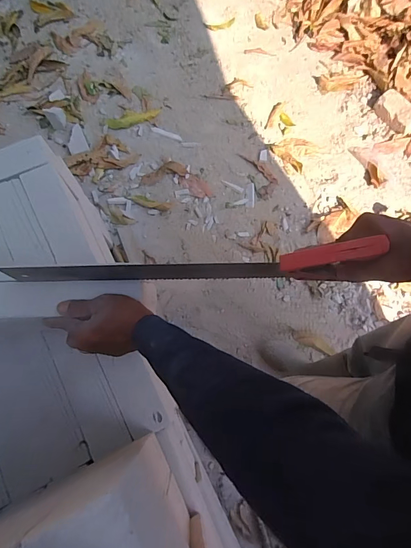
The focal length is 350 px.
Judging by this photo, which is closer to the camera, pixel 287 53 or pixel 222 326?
pixel 222 326

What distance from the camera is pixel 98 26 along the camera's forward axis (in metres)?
1.643

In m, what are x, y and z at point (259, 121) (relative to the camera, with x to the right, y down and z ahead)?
(0.241, -0.680, 1.547)

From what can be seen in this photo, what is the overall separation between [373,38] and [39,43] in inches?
61.29

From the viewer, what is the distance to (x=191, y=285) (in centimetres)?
129.6

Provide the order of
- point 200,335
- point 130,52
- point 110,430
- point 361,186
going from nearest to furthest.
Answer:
1. point 110,430
2. point 200,335
3. point 361,186
4. point 130,52

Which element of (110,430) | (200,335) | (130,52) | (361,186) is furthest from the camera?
(130,52)

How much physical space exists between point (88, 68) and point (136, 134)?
45.3cm

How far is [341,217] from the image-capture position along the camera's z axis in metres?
1.381

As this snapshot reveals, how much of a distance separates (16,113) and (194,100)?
0.783 metres

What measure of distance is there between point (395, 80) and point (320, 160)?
19.25 inches

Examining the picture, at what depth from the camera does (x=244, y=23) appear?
1678 millimetres

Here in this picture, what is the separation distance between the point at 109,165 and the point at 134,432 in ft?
3.521

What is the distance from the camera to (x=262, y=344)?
1250 millimetres

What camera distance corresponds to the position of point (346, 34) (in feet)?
5.227

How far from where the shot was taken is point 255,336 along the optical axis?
1264 millimetres

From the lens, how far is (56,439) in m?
0.631

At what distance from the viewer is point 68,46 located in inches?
63.76

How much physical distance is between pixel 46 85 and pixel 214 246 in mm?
1081

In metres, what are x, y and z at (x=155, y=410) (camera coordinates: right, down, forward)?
(-0.092, 0.251, 0.643)

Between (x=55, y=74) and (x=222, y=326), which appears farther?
(x=55, y=74)

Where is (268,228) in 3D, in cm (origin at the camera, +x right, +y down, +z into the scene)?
(24.7, -17.8, 137.2)

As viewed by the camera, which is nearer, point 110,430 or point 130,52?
point 110,430
